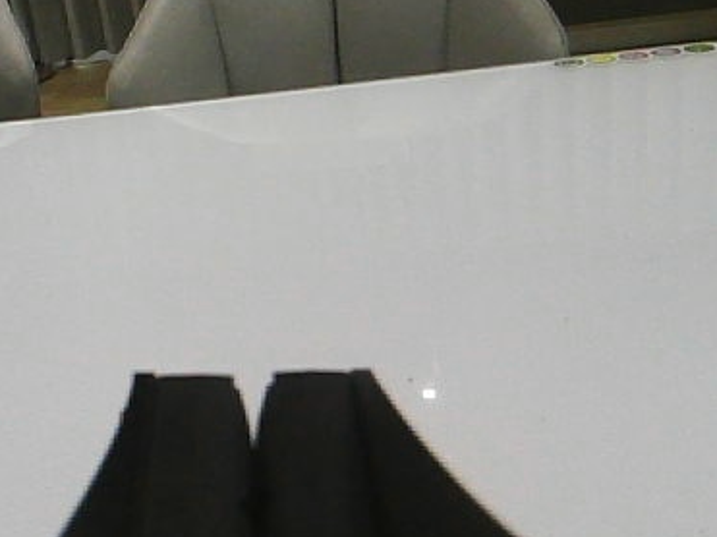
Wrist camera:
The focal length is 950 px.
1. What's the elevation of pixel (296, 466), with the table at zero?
Approximately 204 millimeters.
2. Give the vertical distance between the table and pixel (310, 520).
Approximately 204 millimeters.
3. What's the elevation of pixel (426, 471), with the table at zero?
Approximately 205 millimeters.
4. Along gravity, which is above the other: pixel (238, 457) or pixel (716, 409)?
Pixel (238, 457).
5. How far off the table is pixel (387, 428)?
Approximately 205 millimeters.
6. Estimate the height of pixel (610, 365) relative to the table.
Approximately 0 millimeters.
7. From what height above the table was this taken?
Approximately 269 millimeters.
